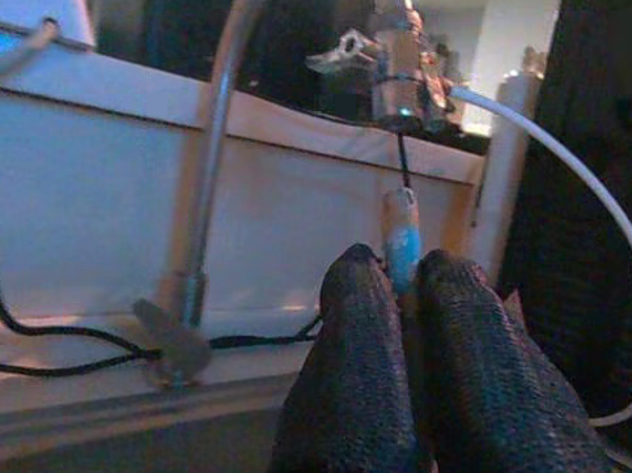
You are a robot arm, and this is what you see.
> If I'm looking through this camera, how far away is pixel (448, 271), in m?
I'd estimate 0.083 metres.
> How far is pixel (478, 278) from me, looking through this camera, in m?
I'd say 0.080 metres.
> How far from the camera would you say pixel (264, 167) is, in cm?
Maybe 49.7 centimetres.
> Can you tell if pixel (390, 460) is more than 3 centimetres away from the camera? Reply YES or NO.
YES
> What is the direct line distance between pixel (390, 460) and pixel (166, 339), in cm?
I'd say 36.1 centimetres.
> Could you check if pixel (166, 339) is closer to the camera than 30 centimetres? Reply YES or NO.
NO
